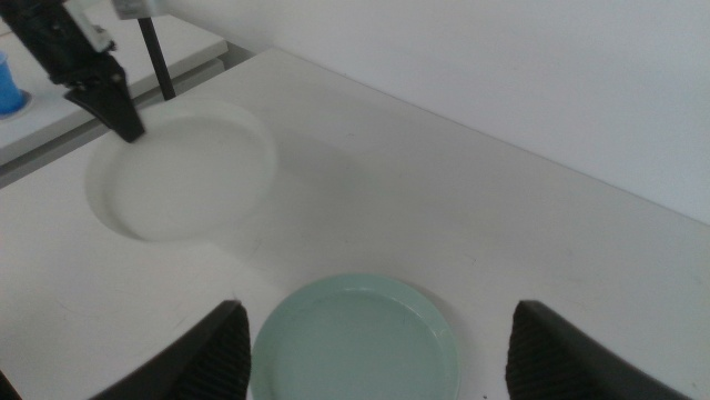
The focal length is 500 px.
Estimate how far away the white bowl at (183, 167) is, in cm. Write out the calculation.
Real size ≈ 14.9 cm
Edges: (154, 106), (207, 232)
Size in the image = √((207 − 154)² + (232 − 106)²) = 137 px
Distance = focal length × real size ÷ size in the image = 500 × 14.9 ÷ 137 = 54.4 cm
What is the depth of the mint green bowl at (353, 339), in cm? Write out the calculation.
Real size ≈ 18.3 cm
Edges: (257, 336), (453, 336)
Size in the image = 453 − 257 = 196 px
Distance = focal length × real size ÷ size in the image = 500 × 18.3 ÷ 196 = 46.7 cm
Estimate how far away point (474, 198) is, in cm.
61.0
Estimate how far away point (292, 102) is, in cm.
77.7
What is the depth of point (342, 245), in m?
0.567
